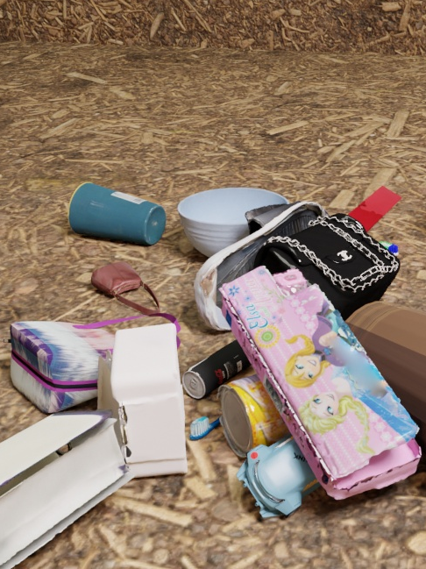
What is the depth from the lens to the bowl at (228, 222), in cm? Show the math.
Edge pixels: (193, 246), (282, 195)
Physical size across the view ~ 14.1 cm
Apparent size = sqrt((282 - 193)**2 + (246 - 195)**2) = 103 px
Focal length ~ 800 px
Depth = focal length * physical size / apparent size = 800 * 14.1 / 103 = 109.5 cm
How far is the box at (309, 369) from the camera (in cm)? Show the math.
Edge pixels: (260, 266), (386, 486)
Physical size across the view ~ 21.2 cm
Apparent size = sqrt((386 - 260)**2 + (486 - 266)**2) = 254 px
Depth = focal length * physical size / apparent size = 800 * 21.2 / 254 = 66.8 cm
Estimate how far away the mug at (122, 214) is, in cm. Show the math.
Edge pixels: (69, 204), (164, 232)
Physical size across the view ~ 14.1 cm
Apparent size = sqrt((164 - 69)**2 + (232 - 204)**2) = 99 px
Depth = focal length * physical size / apparent size = 800 * 14.1 / 99 = 113.9 cm
